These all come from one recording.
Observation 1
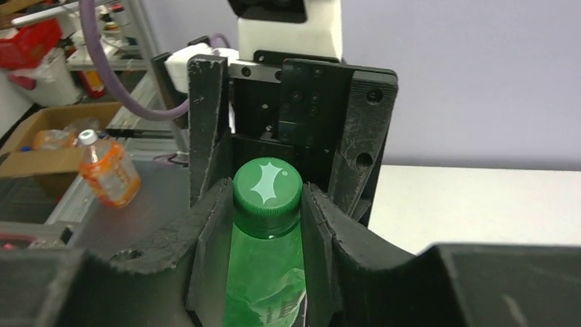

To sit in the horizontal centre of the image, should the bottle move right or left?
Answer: Right
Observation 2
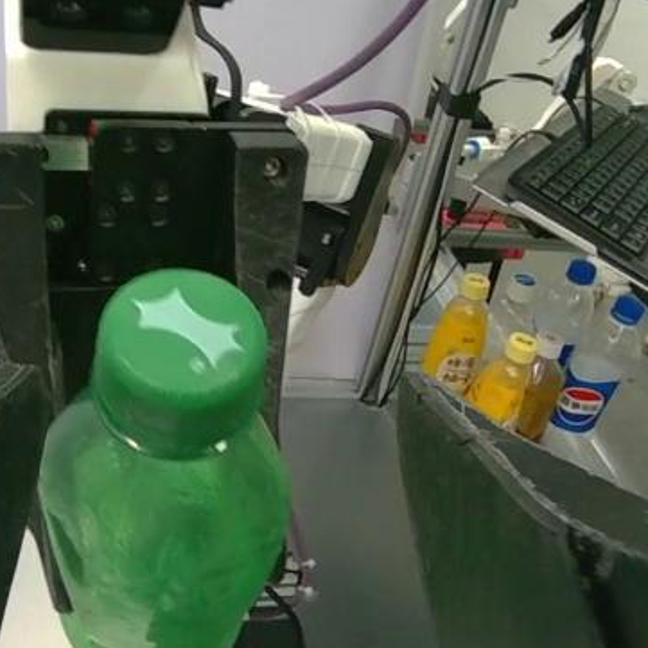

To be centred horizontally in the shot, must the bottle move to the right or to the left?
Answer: Right
